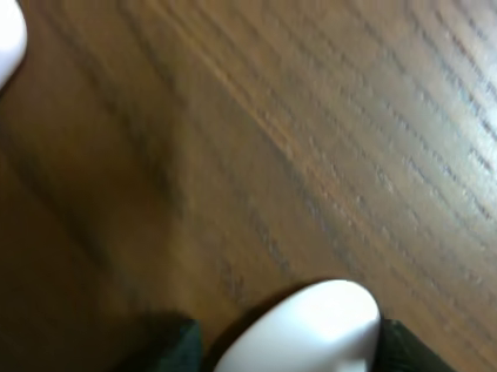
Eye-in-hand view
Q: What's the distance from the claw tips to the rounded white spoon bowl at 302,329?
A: approximately 8 mm
